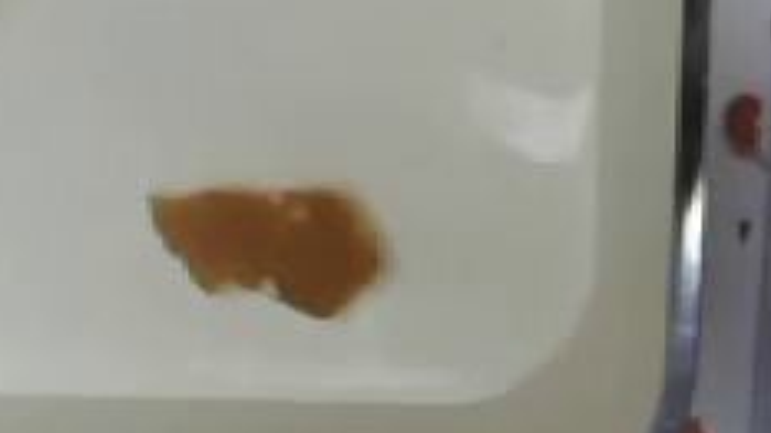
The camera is 16.9 cm above the table.
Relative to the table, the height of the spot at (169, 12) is 0.0 cm.
